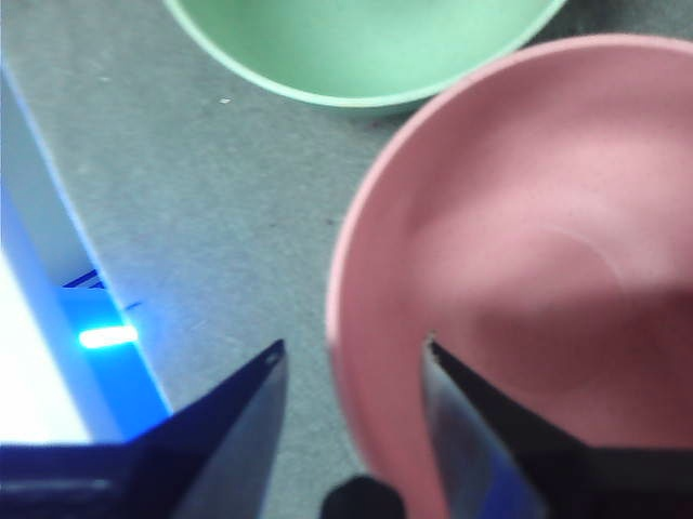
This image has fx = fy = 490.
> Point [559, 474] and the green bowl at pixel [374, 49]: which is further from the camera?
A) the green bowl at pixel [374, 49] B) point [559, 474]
A) the green bowl at pixel [374, 49]
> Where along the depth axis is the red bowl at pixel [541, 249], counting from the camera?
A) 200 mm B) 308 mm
A) 200 mm
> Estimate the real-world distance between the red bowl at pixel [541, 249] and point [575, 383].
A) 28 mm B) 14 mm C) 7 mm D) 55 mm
D) 55 mm
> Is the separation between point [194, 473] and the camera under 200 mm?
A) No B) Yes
B) Yes
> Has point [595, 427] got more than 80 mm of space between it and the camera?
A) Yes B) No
A) Yes
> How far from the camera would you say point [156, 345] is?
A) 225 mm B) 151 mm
A) 225 mm
